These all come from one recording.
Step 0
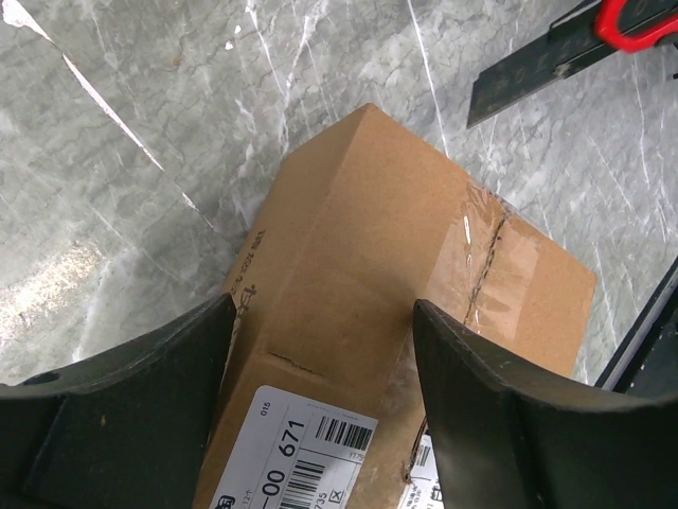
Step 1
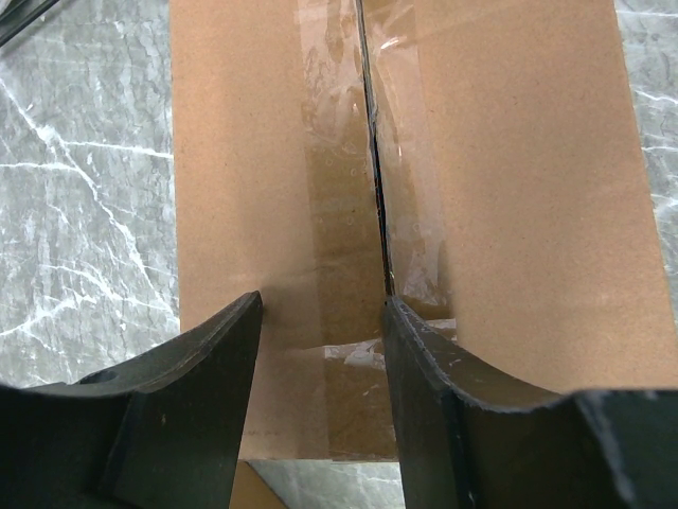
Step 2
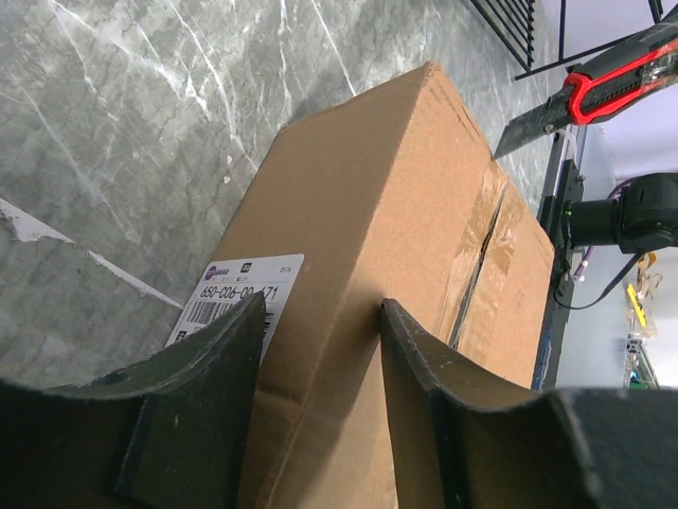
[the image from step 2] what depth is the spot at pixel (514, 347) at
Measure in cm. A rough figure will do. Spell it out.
twenty-two centimetres
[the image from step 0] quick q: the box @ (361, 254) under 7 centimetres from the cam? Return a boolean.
false
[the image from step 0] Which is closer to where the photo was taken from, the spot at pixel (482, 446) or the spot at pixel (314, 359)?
the spot at pixel (482, 446)
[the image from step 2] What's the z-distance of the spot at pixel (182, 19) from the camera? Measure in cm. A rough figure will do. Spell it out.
twenty-one centimetres
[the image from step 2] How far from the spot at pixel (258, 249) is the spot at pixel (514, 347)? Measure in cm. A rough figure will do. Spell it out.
fifteen centimetres
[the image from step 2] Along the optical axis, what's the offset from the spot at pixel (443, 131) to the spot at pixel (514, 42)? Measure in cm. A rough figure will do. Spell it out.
thirty-two centimetres
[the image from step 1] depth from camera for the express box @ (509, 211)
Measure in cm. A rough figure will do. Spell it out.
thirteen centimetres
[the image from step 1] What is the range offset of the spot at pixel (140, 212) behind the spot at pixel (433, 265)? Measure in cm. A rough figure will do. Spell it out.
sixteen centimetres
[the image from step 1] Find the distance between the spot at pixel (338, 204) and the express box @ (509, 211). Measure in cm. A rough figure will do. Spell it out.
six centimetres
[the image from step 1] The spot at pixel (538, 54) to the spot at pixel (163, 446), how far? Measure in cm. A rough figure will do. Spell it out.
fifteen centimetres
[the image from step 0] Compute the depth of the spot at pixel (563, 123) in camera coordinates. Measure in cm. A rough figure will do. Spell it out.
thirty-three centimetres
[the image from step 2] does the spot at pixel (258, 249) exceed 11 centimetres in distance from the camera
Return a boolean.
true
